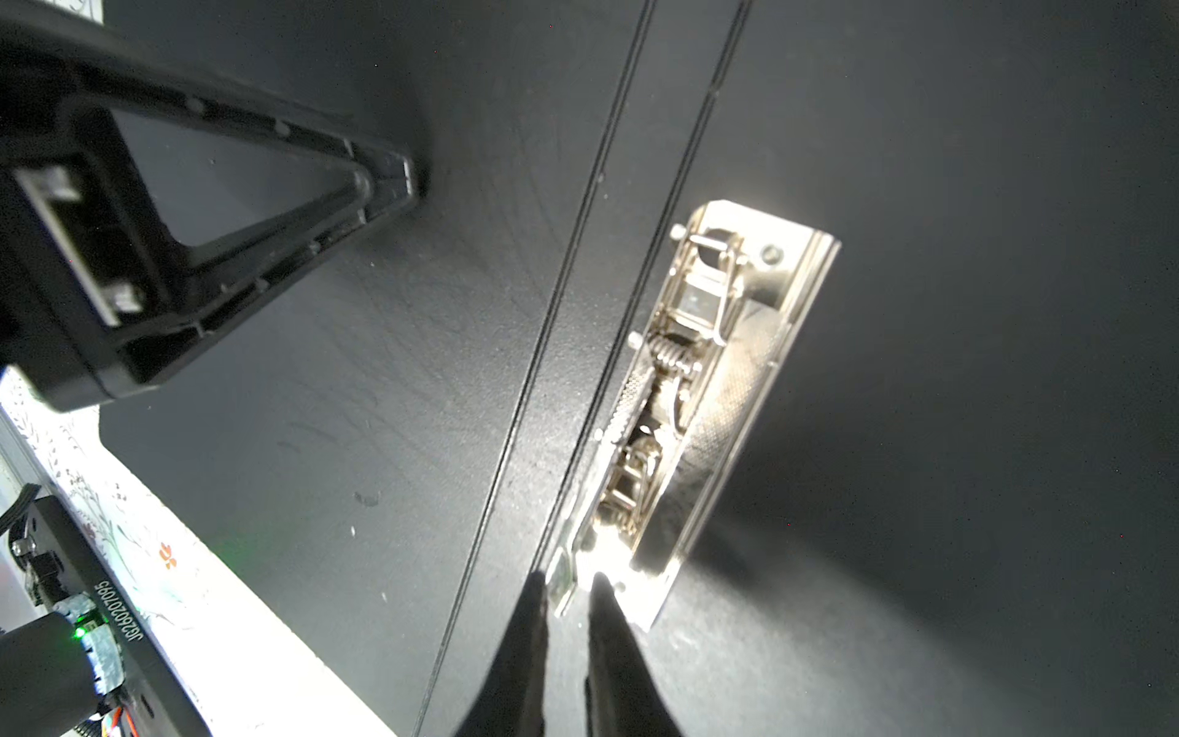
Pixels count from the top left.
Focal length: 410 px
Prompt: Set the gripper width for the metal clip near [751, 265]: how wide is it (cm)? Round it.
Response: I'd say 3 centimeters.

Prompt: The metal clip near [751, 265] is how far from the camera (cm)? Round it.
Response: It's roughly 9 centimeters from the lens.

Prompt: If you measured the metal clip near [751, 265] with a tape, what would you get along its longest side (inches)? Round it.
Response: Around 4 inches, longest side.

